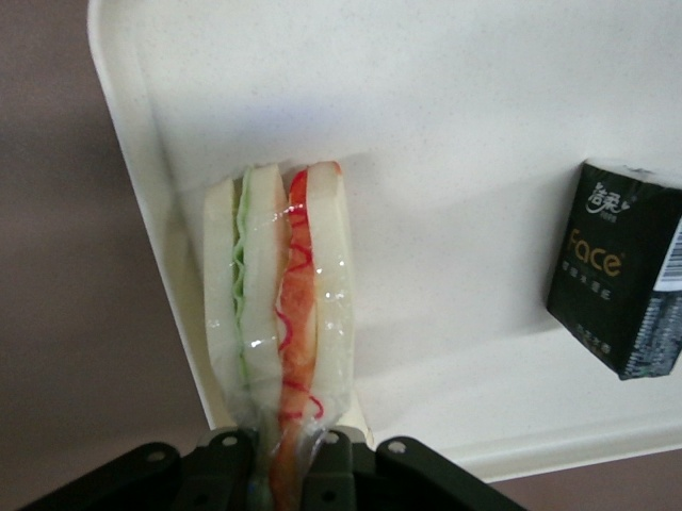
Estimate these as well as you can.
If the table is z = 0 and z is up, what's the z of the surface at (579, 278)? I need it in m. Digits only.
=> 0.020
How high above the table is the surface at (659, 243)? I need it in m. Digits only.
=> 0.051
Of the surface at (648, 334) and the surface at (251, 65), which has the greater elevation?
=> surface at (648, 334)
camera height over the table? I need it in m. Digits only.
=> 0.163
